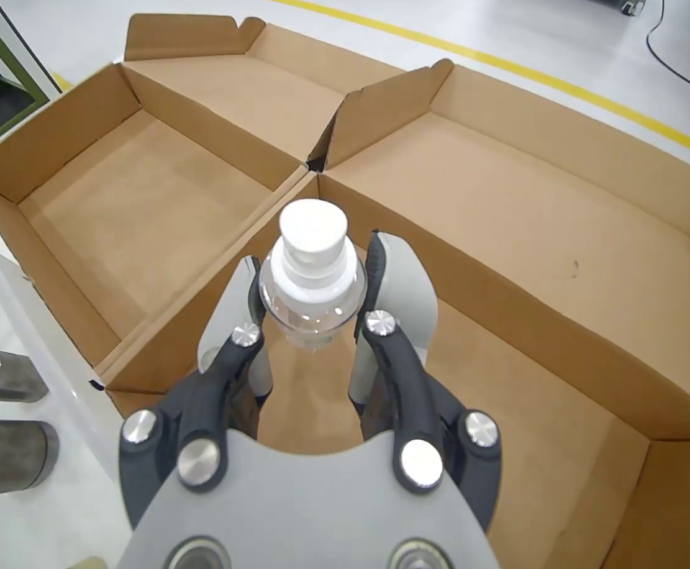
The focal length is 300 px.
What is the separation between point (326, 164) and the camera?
8.94 inches

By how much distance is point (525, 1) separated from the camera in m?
1.618

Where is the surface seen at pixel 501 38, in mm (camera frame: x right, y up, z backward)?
(843, 1310, -1461)

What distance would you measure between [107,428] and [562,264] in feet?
0.960

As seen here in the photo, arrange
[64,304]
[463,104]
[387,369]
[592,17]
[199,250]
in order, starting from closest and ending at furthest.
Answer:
[387,369]
[64,304]
[199,250]
[463,104]
[592,17]

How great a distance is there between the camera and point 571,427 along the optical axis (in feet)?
0.729

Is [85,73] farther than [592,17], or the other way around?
[592,17]

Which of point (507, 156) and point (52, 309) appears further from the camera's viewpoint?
point (507, 156)

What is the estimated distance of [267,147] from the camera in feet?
0.825

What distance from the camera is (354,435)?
223mm

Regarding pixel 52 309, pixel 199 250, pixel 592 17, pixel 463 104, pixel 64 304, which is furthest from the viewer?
pixel 592 17

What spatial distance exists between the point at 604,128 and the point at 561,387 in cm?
25.6

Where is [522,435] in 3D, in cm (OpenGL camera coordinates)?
(12.5, -10.7, -22.1)

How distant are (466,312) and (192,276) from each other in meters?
0.213

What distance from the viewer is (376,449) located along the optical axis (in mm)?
65

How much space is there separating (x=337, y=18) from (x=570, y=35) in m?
1.311

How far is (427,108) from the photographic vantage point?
0.330m

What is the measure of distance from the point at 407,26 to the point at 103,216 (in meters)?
1.923

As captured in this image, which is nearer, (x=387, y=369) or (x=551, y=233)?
(x=387, y=369)

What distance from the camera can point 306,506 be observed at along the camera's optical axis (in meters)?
0.055

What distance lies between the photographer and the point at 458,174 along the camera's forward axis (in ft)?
0.857

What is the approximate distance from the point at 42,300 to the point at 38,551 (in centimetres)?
19.0

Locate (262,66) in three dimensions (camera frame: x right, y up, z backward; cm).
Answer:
(-12.4, 32.6, -40.3)
